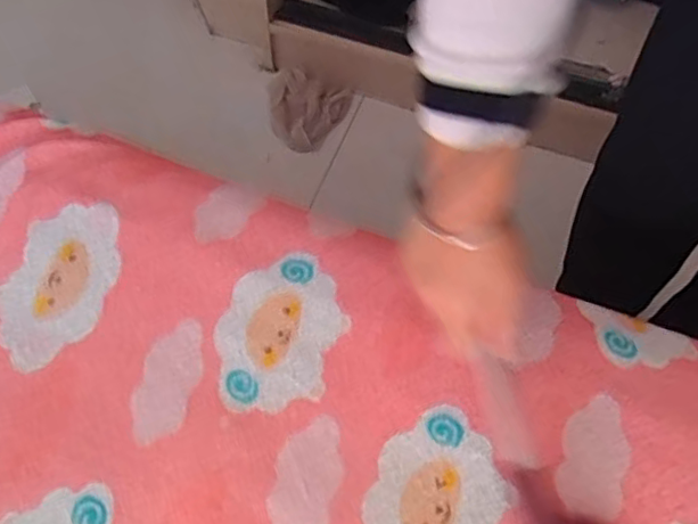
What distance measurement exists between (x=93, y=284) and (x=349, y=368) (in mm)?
247

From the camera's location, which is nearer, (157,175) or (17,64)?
(157,175)

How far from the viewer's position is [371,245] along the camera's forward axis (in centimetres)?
62.5

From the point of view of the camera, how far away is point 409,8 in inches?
46.66

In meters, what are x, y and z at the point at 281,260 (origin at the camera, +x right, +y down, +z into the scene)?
(-0.063, -0.002, 0.606)

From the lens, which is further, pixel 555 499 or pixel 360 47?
pixel 360 47

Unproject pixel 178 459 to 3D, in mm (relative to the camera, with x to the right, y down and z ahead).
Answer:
(-139, 161, 527)

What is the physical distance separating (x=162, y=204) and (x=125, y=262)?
0.070 m

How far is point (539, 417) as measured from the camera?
546mm

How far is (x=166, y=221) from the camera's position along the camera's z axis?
62.4 centimetres

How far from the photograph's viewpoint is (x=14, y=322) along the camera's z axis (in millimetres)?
575

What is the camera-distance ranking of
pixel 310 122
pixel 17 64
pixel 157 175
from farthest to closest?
pixel 17 64
pixel 310 122
pixel 157 175

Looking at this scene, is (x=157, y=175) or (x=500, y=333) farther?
(x=157, y=175)

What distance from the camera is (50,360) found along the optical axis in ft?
1.856

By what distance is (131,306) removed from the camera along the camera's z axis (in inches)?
23.09

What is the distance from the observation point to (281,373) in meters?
0.562

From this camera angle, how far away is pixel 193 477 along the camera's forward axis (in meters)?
0.520

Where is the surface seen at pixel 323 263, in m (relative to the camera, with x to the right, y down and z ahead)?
(-0.023, 0.002, 0.602)

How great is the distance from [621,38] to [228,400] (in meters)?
0.497

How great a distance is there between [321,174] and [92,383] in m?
0.733

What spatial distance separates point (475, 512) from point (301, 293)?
233mm

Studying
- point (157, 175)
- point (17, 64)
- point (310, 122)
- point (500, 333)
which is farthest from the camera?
point (17, 64)

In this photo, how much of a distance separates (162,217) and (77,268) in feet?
0.298
